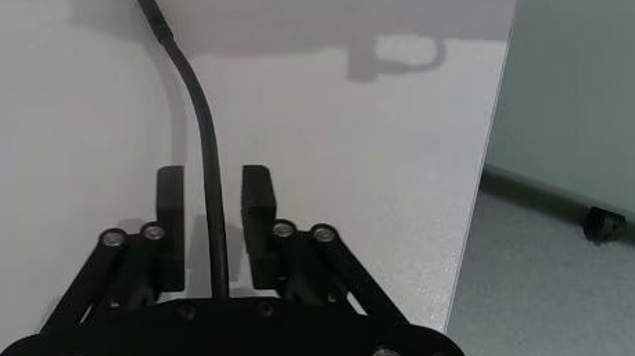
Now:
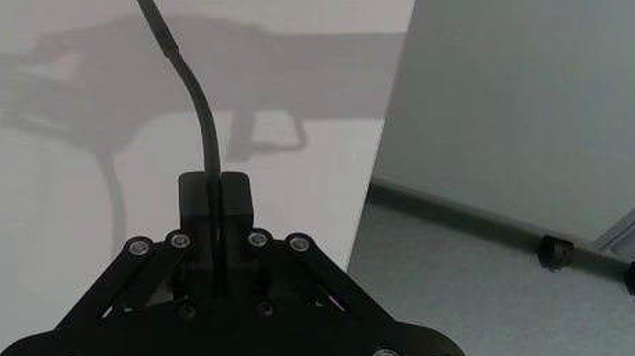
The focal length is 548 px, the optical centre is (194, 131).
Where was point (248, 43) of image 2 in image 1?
[297, 4]
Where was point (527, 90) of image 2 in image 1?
[598, 51]
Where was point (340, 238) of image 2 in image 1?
[425, 302]
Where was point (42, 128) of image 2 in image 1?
[17, 116]
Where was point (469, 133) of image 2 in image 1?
[522, 96]
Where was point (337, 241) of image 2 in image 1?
[421, 306]
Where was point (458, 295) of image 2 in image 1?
[493, 267]
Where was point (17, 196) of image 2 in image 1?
out of view
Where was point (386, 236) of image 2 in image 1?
hidden
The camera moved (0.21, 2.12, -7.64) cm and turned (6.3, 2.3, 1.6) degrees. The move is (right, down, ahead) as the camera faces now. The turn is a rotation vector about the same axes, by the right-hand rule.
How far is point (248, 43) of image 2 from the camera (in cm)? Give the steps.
Same point in image 1: (297, 4)
Lens distortion: small
Corrected for the turn = (297, 4) rotated by (-6.3, -2.3, -1.6) degrees = (270, 64)
Shift in x = 270 - 248 = 22 px
Pixels from centre = 270 - 194 = 76 px
Depth = (focal length * move right - pixels from centre * move ahead) / shift = (548 * 0.21 - 76 * (-7.64)) / 22 = (115.08 - (-580.64)) / 22 = 695.72 / 22 = 31.6 cm
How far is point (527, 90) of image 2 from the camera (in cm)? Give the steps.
Same point in image 1: (598, 51)
Lens distortion: too large to triangulate
Depth by eye ≈ 86.5 cm
